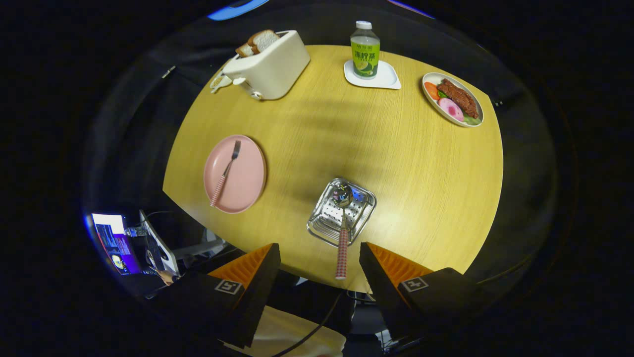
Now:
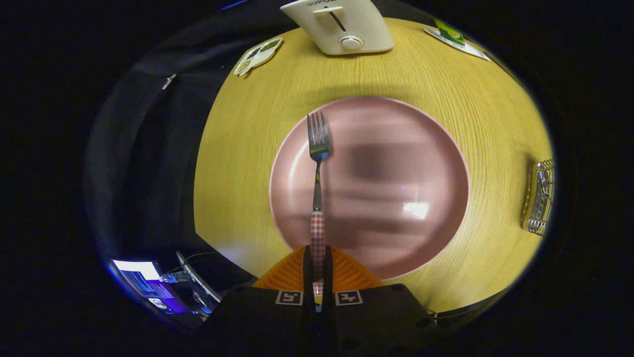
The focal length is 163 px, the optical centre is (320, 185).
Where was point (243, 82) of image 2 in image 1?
[212, 96]
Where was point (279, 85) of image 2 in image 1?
[225, 111]
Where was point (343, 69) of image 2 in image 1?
[253, 111]
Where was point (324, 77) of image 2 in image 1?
[243, 114]
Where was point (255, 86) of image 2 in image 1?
[216, 105]
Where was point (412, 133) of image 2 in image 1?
[258, 155]
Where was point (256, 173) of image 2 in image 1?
[202, 161]
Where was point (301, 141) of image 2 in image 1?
[219, 151]
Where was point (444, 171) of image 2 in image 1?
[263, 174]
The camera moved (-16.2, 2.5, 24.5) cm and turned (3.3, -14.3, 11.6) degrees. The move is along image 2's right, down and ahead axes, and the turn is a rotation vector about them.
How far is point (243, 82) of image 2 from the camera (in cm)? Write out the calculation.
In image 1: (212, 96)
Lens distortion: too large to triangulate
Estimated depth ≈ 30.7 cm
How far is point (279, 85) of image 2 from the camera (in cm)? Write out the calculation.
In image 1: (225, 111)
Lens distortion: too large to triangulate
Estimated depth ≈ 24.2 cm
